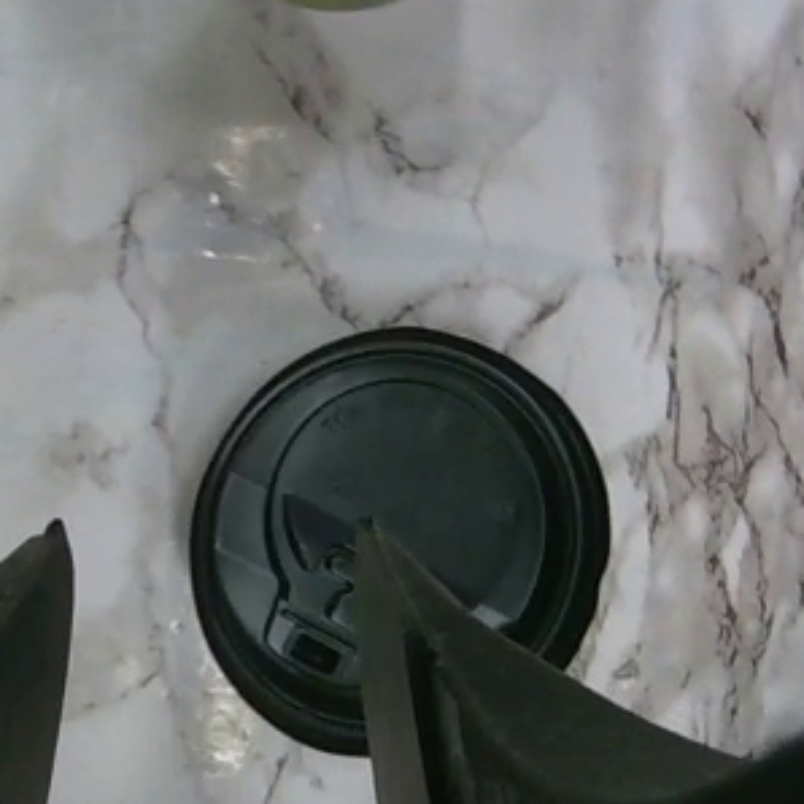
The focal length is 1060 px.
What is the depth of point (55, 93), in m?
0.22
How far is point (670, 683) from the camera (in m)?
0.26
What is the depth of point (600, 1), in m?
0.23
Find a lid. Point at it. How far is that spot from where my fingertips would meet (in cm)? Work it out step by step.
Where the fingertips would meet: at (209, 564), depth ~ 14.9 cm
Lid: at (416, 433), depth ~ 23.7 cm
Ahead = object depth - fingertip depth = 23.7 - 14.9 = 8.8 cm
Right of the fingertips ~ 4.3 cm
Down from the fingertips ~ -1.8 cm
Total distance = sqrt(ahead**2 + right**2 + down**2) = sqrt(8.8**2 + 4.3**2 + (-1.8)**2) = 10.0 cm
